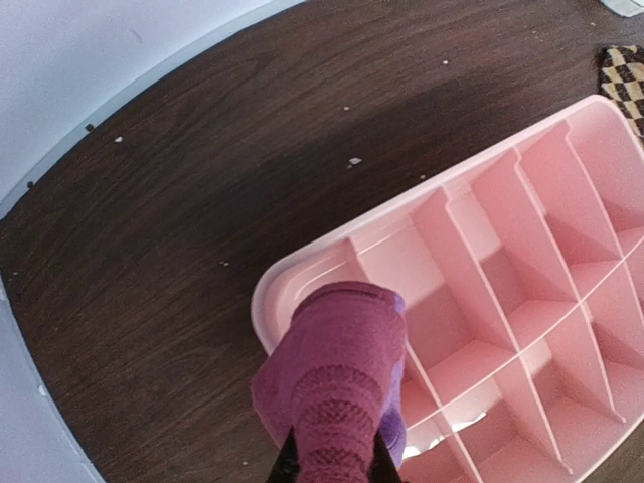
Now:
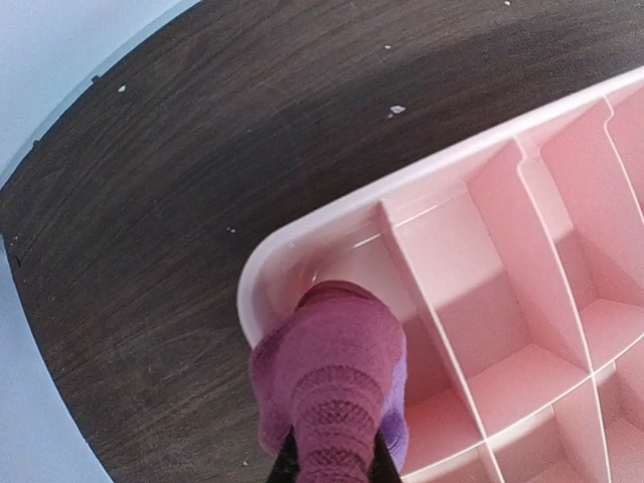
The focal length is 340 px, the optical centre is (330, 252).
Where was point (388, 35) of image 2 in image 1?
[347, 98]
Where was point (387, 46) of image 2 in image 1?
[346, 107]
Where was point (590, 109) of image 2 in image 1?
[502, 157]
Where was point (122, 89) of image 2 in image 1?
[118, 139]
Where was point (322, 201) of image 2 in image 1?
[298, 238]
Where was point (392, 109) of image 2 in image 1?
[351, 160]
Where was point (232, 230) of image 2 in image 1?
[226, 263]
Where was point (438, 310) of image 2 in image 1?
hidden
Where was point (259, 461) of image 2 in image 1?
[257, 459]
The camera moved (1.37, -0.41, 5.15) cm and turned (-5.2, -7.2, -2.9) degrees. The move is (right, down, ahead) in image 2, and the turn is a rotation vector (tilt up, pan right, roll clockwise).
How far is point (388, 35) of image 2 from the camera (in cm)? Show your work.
Same point in image 1: (347, 98)
Lens distortion: too large to triangulate
Estimated depth ~ 19.6 cm
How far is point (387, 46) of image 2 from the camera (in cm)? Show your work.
Same point in image 1: (346, 107)
Lens distortion: too large to triangulate
Estimated depth ~ 19.6 cm
